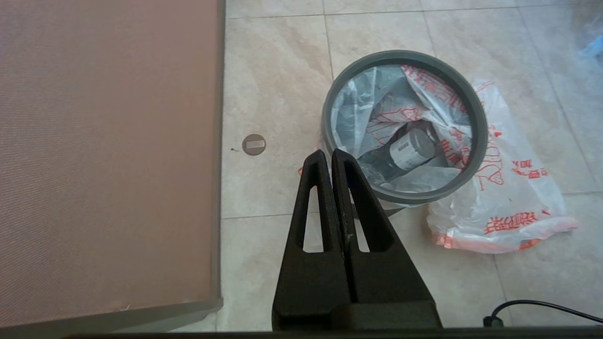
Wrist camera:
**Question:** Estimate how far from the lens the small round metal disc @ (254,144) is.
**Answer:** around 30.1 inches

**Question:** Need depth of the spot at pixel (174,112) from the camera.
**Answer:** around 21.2 inches

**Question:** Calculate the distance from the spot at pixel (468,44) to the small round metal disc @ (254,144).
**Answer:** around 27.8 inches

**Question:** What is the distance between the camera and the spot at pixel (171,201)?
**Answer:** around 19.4 inches

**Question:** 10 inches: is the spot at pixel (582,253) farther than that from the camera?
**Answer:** yes

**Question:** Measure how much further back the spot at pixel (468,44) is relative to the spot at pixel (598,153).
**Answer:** around 5.0 inches

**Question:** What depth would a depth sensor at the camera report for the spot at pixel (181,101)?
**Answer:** around 22.3 inches

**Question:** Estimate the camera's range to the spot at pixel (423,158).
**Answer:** around 21.9 inches

